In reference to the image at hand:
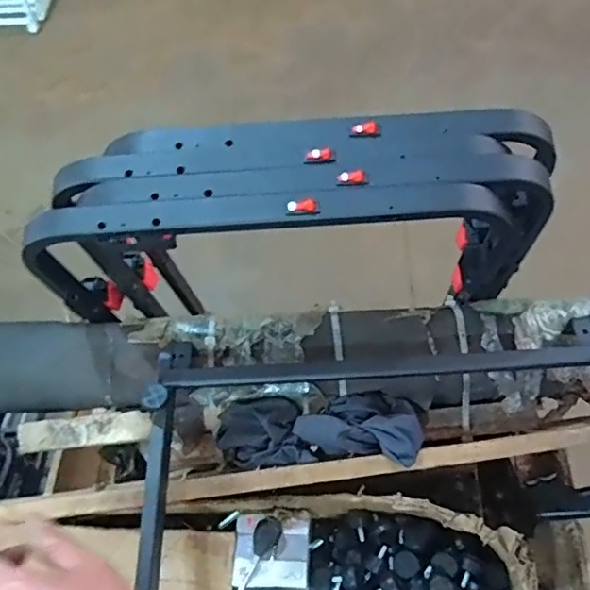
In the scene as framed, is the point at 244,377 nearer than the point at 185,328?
Yes

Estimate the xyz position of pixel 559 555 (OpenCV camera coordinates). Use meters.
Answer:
(0.352, 0.346, 0.704)

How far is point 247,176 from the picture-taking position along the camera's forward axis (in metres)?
0.533

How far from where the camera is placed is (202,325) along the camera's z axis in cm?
67.7

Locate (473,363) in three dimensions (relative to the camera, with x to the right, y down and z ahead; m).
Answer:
(0.188, 0.073, 0.578)

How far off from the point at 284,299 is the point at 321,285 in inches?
5.69

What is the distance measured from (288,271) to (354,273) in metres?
0.239

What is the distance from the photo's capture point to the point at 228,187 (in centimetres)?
52.8

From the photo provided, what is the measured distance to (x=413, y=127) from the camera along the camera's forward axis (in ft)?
1.799

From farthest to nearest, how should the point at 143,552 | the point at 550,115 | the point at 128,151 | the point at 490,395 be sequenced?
the point at 550,115 → the point at 490,395 → the point at 128,151 → the point at 143,552

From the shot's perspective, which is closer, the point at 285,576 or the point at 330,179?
the point at 330,179

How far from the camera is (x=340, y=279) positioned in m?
2.024

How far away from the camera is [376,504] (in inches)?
23.43

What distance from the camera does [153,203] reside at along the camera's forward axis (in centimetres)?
52.5

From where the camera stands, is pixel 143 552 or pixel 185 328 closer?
pixel 143 552

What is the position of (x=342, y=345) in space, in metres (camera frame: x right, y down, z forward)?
(0.056, 0.060, 0.648)

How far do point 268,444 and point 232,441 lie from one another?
0.157 ft

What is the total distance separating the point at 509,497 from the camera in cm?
72.8

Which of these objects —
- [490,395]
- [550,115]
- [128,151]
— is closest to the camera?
[128,151]

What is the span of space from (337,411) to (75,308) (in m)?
0.323

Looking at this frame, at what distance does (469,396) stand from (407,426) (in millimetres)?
106

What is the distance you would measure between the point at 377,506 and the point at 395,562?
0.064 m

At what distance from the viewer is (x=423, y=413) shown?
634 mm
